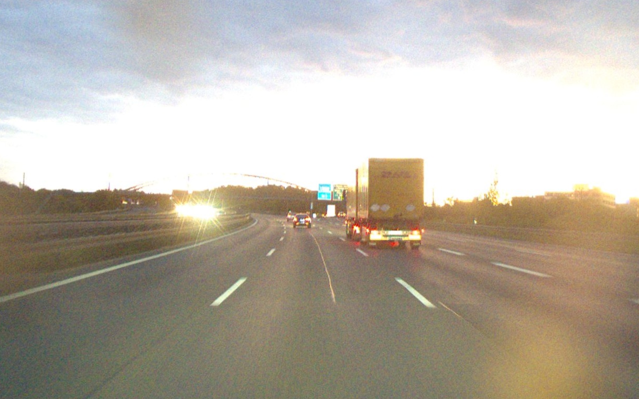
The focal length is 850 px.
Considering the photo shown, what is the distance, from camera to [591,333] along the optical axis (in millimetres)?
10818

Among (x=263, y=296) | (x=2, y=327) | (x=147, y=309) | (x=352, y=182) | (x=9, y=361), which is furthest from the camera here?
(x=352, y=182)

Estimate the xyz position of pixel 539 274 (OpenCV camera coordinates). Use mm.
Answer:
(5485, 1790, 20974)

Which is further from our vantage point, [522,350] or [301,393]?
[522,350]

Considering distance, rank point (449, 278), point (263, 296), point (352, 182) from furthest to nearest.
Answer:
point (352, 182), point (449, 278), point (263, 296)

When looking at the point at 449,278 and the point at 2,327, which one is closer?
the point at 2,327

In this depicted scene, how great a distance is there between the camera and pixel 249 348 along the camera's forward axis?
9.68 meters

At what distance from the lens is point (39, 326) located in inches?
464

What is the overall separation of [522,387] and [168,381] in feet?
10.5

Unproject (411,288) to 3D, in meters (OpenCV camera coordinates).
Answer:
(1.90, 1.75, 17.37)

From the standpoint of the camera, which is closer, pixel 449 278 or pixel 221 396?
pixel 221 396

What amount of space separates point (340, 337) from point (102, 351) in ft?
9.64

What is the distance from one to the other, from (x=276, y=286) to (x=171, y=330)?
6.86 m

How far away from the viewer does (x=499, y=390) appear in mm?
7315

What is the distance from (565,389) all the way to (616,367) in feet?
4.33

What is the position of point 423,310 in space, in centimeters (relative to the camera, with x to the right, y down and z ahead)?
(168, 170, 1359)

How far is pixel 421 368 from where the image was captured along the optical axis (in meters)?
8.43

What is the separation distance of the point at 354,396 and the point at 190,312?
6795 millimetres

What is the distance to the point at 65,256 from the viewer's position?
24260 millimetres

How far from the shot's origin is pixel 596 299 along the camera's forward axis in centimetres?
1505

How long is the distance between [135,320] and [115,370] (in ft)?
13.3

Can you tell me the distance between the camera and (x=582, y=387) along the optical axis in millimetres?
7456

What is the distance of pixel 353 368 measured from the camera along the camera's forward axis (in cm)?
845
